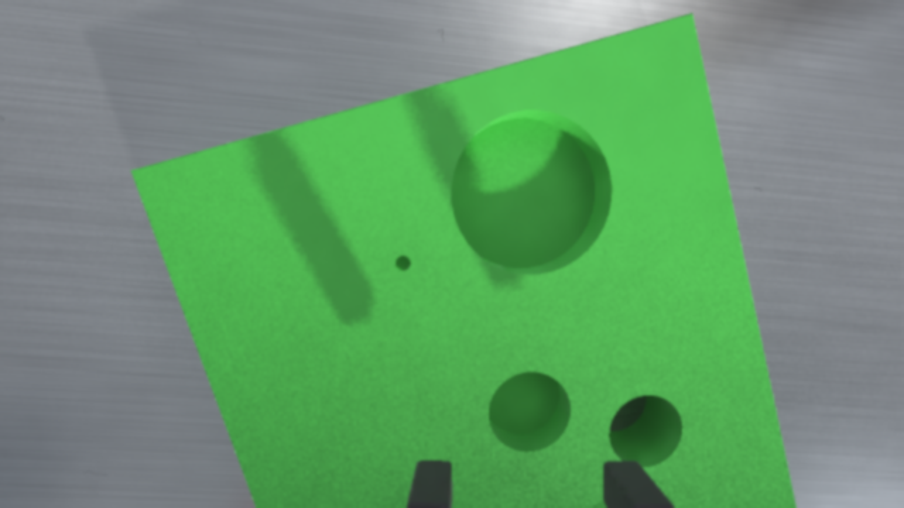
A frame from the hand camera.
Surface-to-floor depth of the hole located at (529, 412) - 1 cm
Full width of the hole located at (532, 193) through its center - 5 cm
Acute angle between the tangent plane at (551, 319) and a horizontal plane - 0°
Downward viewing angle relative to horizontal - 82°
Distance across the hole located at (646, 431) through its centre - 2 cm
